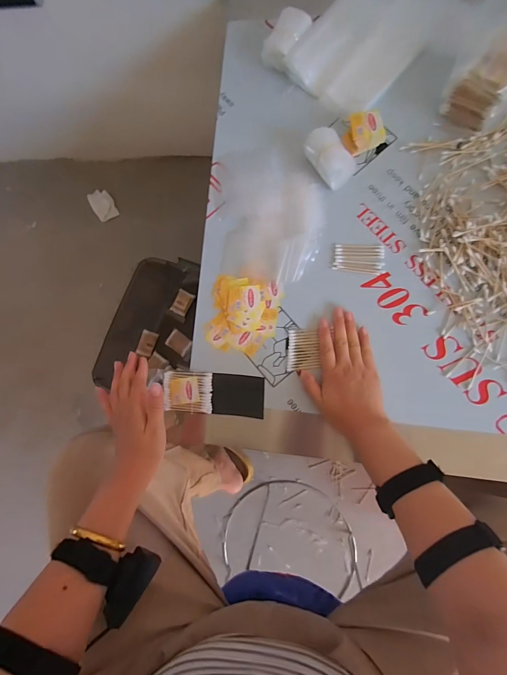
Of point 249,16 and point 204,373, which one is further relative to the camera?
point 249,16

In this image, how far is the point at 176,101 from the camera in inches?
45.52

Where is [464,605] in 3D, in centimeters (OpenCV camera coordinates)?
(17.2, 21.9, 27.4)

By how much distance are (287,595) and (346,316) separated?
1.388 feet

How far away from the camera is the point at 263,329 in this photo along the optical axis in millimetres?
518

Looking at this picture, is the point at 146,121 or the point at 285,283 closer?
the point at 285,283

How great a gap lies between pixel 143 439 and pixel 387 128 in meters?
0.58

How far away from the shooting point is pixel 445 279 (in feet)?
1.59

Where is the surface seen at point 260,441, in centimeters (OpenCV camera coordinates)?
(2.0, 29.5, 94.4)

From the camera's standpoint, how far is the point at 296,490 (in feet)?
3.00

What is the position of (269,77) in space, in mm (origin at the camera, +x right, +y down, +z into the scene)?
(28, -449, 578)

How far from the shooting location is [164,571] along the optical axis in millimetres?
456

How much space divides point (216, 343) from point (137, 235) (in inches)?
31.49

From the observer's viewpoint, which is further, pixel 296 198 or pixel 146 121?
pixel 146 121

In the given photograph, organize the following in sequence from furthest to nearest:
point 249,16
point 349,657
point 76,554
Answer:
point 249,16 > point 349,657 > point 76,554

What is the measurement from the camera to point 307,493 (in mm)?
915

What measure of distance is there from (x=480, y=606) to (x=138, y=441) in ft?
1.17

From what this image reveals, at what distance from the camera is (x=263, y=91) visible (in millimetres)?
577

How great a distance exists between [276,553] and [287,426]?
1.108ft

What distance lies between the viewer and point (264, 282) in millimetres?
527

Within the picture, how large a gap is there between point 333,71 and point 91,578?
0.77 m

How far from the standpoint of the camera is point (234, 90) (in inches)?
22.95

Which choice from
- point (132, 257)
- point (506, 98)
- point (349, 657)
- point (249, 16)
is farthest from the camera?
point (132, 257)
